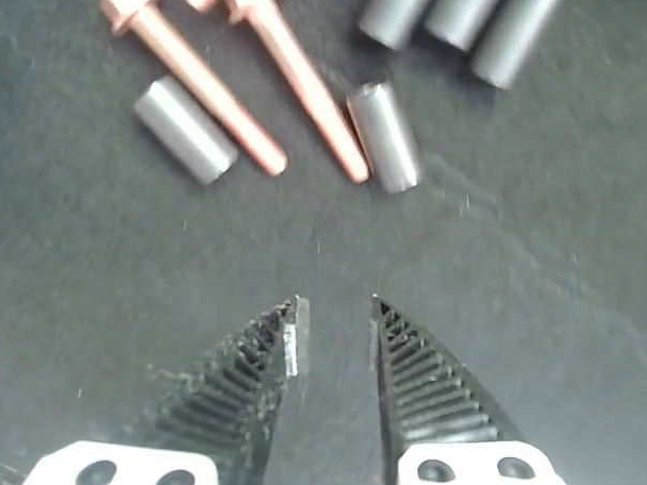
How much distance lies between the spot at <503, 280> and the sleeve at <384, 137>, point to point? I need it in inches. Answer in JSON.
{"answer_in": 3.2}
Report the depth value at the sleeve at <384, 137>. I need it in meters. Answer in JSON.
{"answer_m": 0.169}
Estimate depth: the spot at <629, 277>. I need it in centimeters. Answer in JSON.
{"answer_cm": 20.1}
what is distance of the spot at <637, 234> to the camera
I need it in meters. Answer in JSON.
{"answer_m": 0.192}
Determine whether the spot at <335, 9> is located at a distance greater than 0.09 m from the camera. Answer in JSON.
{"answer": true}
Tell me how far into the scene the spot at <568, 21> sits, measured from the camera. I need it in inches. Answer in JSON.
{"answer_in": 6.3}
